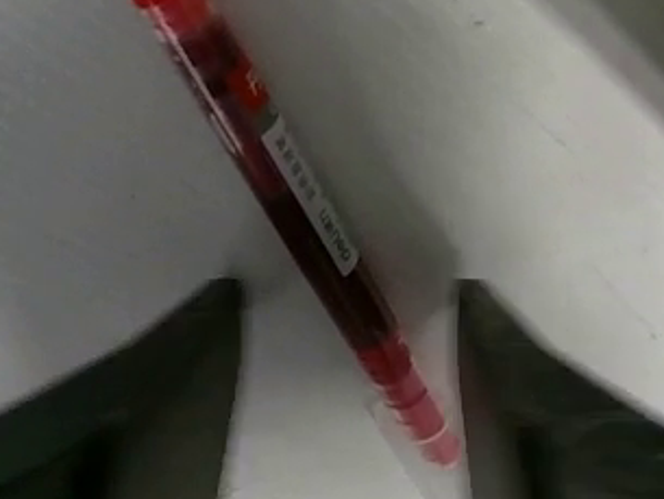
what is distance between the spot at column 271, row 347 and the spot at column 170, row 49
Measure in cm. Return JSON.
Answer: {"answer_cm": 6.3}
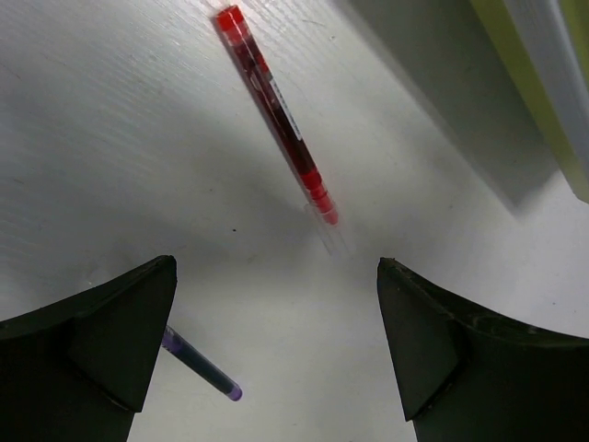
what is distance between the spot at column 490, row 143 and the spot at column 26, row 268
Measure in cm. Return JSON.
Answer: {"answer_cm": 25.6}
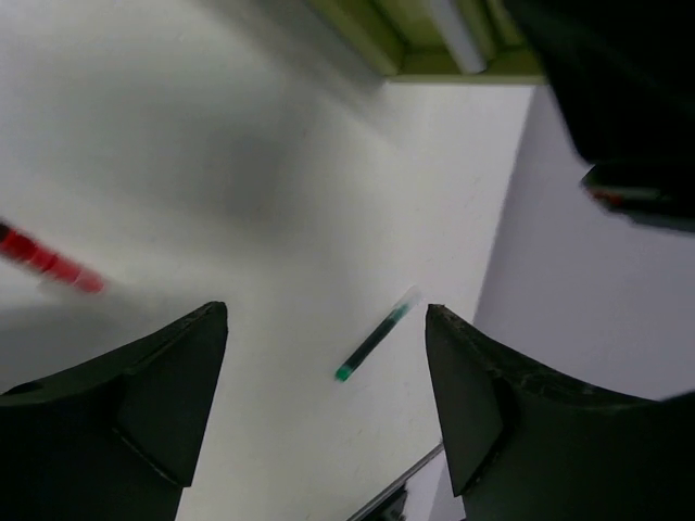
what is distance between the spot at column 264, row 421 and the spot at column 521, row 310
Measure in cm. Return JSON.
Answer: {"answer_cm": 54.0}
